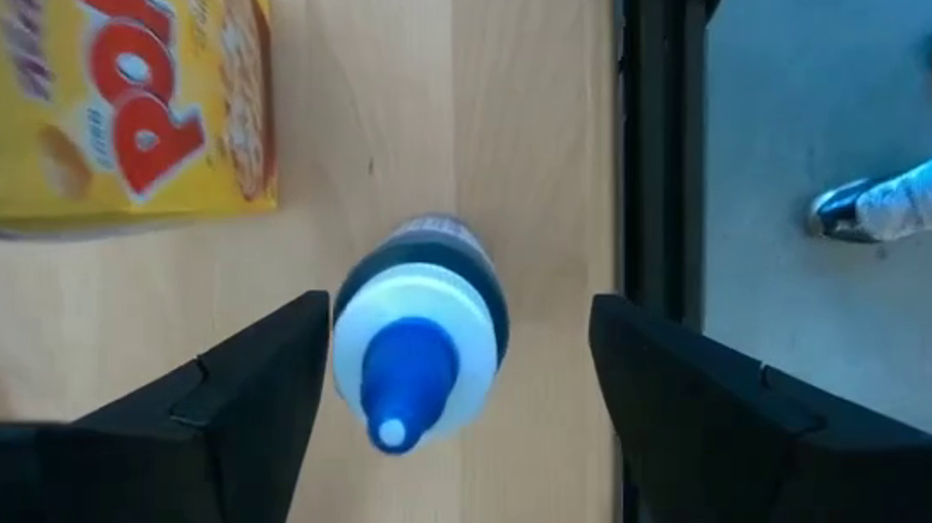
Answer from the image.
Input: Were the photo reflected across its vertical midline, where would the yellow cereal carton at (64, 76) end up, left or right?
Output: right
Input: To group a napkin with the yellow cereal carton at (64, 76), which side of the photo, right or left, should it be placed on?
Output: left
